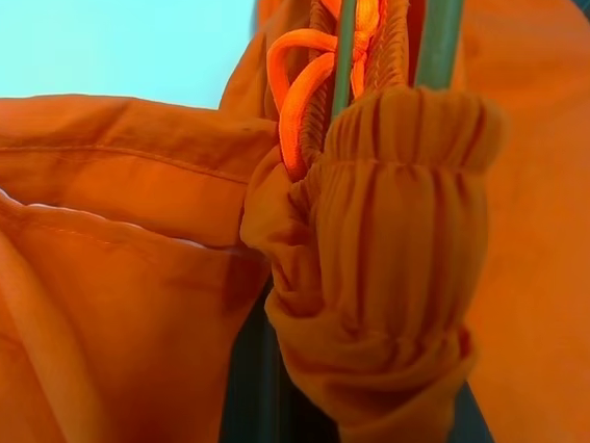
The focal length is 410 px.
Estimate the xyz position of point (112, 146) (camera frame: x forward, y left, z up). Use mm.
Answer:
(95, 43, 18)

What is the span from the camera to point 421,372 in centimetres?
6.4

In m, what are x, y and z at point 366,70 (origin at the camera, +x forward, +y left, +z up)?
(0.072, -0.013, 0.027)

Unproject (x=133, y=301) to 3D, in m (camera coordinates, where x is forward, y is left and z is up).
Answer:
(0.086, 0.034, -0.017)

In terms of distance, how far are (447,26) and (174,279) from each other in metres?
0.072

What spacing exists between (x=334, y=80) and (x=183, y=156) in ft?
0.132

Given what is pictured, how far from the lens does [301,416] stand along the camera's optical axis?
63 mm

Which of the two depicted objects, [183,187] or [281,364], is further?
[183,187]

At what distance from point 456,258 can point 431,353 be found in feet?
0.052

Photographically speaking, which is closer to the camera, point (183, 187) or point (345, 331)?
point (345, 331)

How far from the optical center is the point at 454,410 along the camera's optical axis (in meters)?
0.062

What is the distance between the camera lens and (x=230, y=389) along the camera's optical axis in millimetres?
61

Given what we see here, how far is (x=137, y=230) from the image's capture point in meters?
0.091

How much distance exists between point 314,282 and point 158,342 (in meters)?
0.039

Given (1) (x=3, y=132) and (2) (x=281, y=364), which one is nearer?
(2) (x=281, y=364)

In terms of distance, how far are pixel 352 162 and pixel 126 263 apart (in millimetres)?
57

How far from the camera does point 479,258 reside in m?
0.062

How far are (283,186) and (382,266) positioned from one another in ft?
0.080

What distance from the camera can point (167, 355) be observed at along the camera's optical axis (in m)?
0.084

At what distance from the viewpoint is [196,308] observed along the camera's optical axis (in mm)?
89

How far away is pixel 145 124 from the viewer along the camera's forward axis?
0.307 feet
